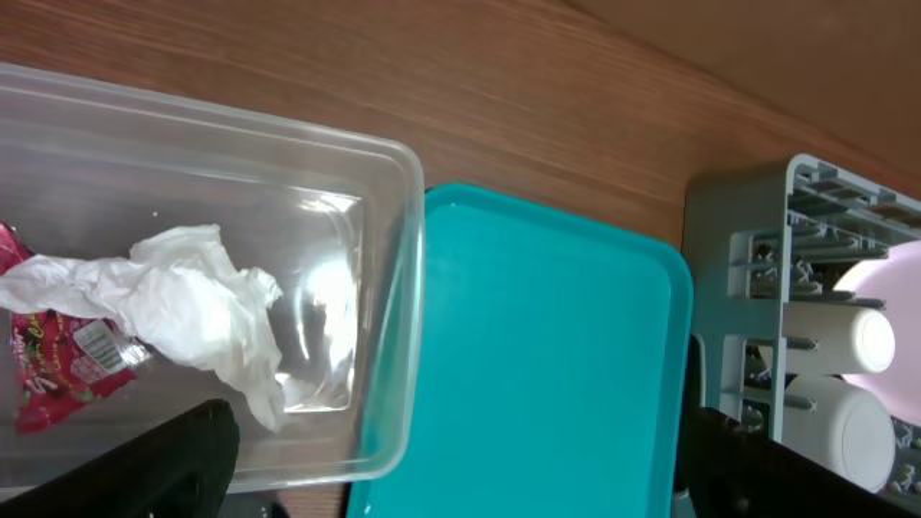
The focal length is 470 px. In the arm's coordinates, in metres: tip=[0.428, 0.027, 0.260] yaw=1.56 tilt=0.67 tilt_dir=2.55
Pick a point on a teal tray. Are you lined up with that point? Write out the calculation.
Teal tray: at (557, 321)
Spot straight below the gripper: (315, 337)
Gap right in the image ≈ 0.207 m
Gap up in the image ≈ 0.010 m
Image right, in the arm's axes = (cos(yaw), sin(yaw)) = (cos(1.56), sin(1.56)) = (0.011, 1.000)
Image up, in the arm's axes = (-sin(yaw), cos(yaw)) = (-1.000, 0.011)
Move = gap right × image right + gap up × image up = 0.207 × (0.011, 1.000) + 0.010 × (-1.000, 0.011) = (-0.008, 0.207) m
New position = tip + move = (0.428, 0.027) + (-0.008, 0.207) = (0.420, 0.234) m
Length of the move = √((-0.008)² + 0.207²) = 0.207 m
Lined up (within 0.02 m)? 0.207 ≥ 0.02, so no
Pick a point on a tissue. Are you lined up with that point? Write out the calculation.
Tissue: at (187, 302)
Spot straight below the gripper: (315, 337)
Gap right in the image ≈ -0.075 m
Gap up in the image ≈ 0.024 m
Image right, in the arm's axes = (cos(yaw), sin(yaw)) = (cos(1.56), sin(1.56)) = (0.011, 1.000)
Image up, in the arm's axes = (-sin(yaw), cos(yaw)) = (-1.000, 0.011)
Move = gap right × image right + gap up × image up = -0.075 × (0.011, 1.000) + 0.024 × (-1.000, 0.011) = (-0.025, -0.075) m
New position = tip + move = (0.428, 0.027) + (-0.025, -0.075) = (0.403, -0.048) m
Length of the move = √((-0.025)² + (-0.075)²) = 0.079 m
Lined up (within 0.02 m)? 0.079 ≥ 0.02, so no
